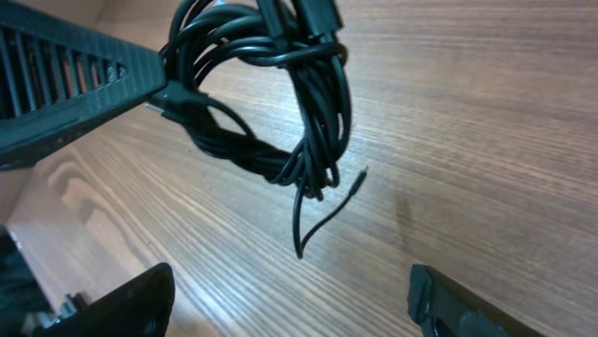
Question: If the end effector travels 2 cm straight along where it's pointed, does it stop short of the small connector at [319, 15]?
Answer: yep

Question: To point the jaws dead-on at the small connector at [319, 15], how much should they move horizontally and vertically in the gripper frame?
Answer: right: 0.8 cm, up: 7.6 cm

